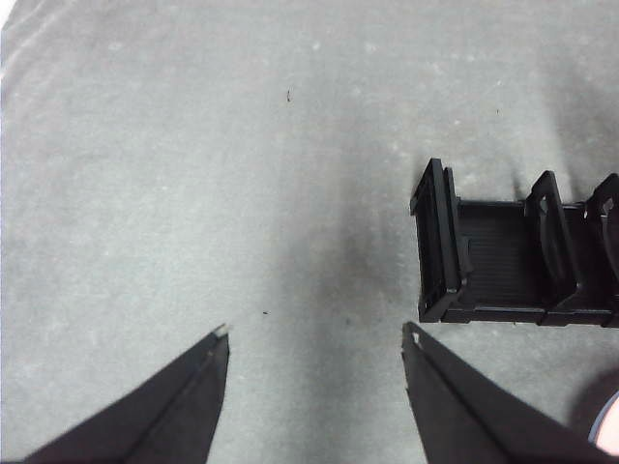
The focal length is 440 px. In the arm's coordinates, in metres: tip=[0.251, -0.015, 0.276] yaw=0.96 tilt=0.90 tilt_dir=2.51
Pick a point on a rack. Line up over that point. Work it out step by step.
Rack: at (484, 255)
Where the gripper would land: (312, 441)
Offset right in the image ≈ 0.159 m
Offset up in the image ≈ 0.153 m
Image right, in the arm's axes = (cos(yaw), sin(yaw)) = (cos(0.96), sin(0.96)) = (0.574, 0.819)
Image up, in the arm's axes = (-sin(yaw), cos(yaw)) = (-0.819, 0.574)
Move = offset right × image right + offset up × image up = 0.159 × (0.574, 0.819) + 0.153 × (-0.819, 0.574) = (-0.034, 0.218) m
Target = tip + move = (0.251, -0.015) + (-0.034, 0.218) = (0.217, 0.203) m
Distance to move = √((-0.034)² + 0.218²) = 0.221 m
Lined up already (within 0.02 m)? 0.221 ≥ 0.02, so no
